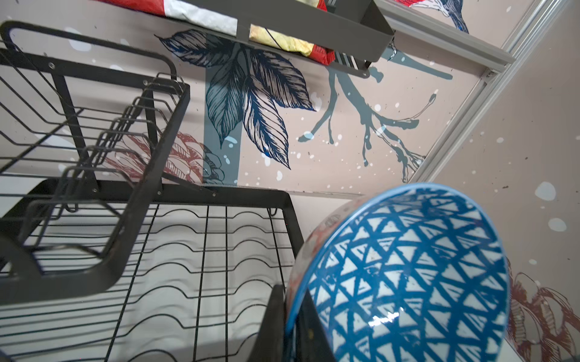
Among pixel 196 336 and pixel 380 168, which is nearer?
pixel 196 336

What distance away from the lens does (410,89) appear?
0.50m

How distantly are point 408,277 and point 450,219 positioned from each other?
45mm

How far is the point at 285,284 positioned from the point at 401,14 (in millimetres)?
483

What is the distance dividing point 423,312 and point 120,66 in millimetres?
540

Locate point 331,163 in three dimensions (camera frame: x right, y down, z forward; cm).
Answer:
(12.2, -3.7, 59.0)

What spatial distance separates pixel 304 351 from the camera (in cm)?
6.0

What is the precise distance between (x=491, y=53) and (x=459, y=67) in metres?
0.06

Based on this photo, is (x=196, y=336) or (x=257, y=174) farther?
(x=257, y=174)

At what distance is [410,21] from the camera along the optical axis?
372 millimetres

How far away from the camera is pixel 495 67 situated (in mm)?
459

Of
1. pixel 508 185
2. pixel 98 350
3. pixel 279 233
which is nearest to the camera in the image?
pixel 98 350

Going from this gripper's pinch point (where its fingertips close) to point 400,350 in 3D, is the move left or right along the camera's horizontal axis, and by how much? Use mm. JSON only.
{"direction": "right", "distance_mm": 69}

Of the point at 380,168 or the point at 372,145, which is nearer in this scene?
the point at 372,145

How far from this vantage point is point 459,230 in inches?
4.64

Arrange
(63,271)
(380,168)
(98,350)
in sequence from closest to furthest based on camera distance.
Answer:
(63,271)
(98,350)
(380,168)

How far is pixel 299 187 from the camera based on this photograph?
0.61 meters

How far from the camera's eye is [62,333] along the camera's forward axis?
0.758 feet

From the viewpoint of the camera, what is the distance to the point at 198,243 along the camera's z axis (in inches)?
13.89

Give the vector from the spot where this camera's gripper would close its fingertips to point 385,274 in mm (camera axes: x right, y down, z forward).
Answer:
(65, 10, 41)

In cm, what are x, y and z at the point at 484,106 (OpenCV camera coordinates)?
(49.4, -16.5, 51.4)

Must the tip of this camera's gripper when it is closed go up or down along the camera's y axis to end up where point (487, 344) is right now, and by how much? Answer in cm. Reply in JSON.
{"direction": "down", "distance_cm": 3.8}

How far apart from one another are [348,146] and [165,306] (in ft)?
1.67

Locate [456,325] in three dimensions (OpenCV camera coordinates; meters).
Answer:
(0.101, 0.083, 0.122)

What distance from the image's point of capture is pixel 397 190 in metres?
0.09

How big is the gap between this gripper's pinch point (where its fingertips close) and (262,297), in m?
0.26

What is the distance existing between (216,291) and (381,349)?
252mm
